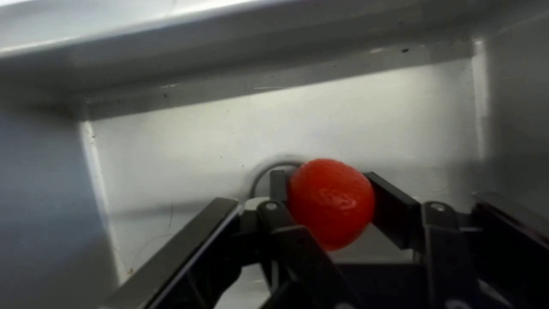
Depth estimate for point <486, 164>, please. About 6.3 in from the camera.
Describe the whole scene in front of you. My black gripper reaches in from the bottom of the view, with a shiny, round red object between its fingers. Behind it is the smooth grey floor of a basin or tray with raised sides, partly in shadow. A dark curved line shows on the floor just behind the red object.
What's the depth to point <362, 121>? I'd say 6.4 in.
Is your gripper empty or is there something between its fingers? There is a round red object between the gripper's fingers.
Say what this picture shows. It shows a black robotic gripper with a round red object between its fingers, over a grey basin or tray.
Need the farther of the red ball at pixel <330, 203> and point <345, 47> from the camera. The more distant is point <345, 47>.
